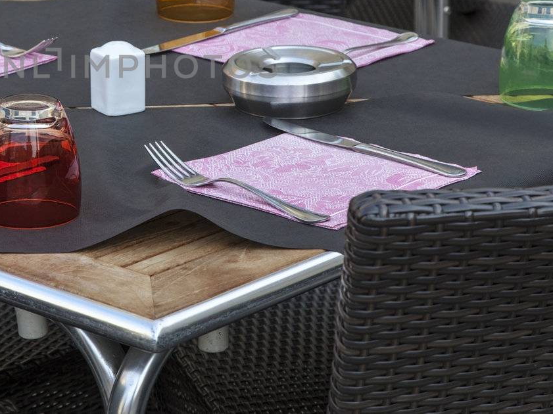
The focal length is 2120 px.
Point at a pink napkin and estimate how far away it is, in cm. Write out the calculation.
Pixel: (309, 175)
Edges: (154, 172), (476, 172)
Span in the image = 476 − 154 = 322 px
Real span ≈ 24.6 cm
Distance from the camera = focal length × real span / span in the image = 2120 × 24.6 / 322 = 162.0 cm
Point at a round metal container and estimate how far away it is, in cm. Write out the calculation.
Pixel: (290, 81)
Edges: (223, 82), (356, 81)
Span in the image = √((356 − 223)² + (82 − 81)²) = 133 px
Real span ≈ 11.0 cm
Distance from the camera = focal length × real span / span in the image = 2120 × 11.0 / 133 = 175.3 cm
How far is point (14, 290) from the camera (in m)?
1.457
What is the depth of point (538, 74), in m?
1.759
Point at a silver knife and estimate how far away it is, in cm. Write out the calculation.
Pixel: (368, 149)
Edges: (263, 119), (465, 175)
Span in the image = √((465 − 263)² + (175 − 119)²) = 210 px
Real span ≈ 16.3 cm
Distance from the camera = focal length × real span / span in the image = 2120 × 16.3 / 210 = 164.6 cm
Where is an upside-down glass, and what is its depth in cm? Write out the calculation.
Pixel: (28, 165)
Edges: (28, 94), (29, 228)
Span in the image = √((29 − 28)² + (228 − 94)²) = 134 px
Real span ≈ 9.8 cm
Distance from the camera = focal length × real span / span in the image = 2120 × 9.8 / 134 = 155.0 cm
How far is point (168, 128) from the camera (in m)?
1.738
